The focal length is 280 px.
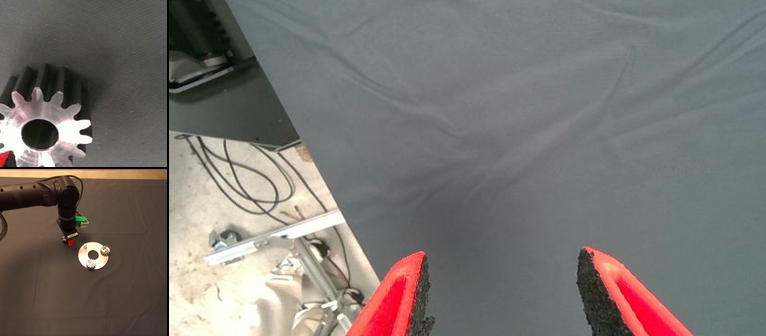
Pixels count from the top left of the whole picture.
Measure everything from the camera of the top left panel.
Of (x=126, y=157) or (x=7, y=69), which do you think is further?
(x=126, y=157)

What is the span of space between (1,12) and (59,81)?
3.6 centimetres

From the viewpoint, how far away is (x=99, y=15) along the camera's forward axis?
0.113 meters

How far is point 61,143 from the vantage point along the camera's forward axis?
10.9 centimetres

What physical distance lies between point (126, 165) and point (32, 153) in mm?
59

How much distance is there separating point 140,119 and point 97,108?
0.022 metres

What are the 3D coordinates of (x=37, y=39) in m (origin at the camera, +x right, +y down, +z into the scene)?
(-0.019, -0.018, 0.116)

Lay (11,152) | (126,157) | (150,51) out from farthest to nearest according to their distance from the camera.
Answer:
(126,157)
(150,51)
(11,152)

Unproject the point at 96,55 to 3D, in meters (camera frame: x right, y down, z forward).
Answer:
(0.005, -0.012, 0.120)

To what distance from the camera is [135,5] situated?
0.365ft

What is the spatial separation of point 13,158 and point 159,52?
7.4cm

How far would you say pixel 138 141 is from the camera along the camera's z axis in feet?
0.460

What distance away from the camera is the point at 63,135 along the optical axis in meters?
0.108

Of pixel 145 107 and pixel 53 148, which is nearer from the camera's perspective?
pixel 53 148

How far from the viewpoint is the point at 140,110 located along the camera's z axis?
0.434 ft

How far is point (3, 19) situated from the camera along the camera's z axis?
112 mm

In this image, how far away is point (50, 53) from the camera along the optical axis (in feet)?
0.389
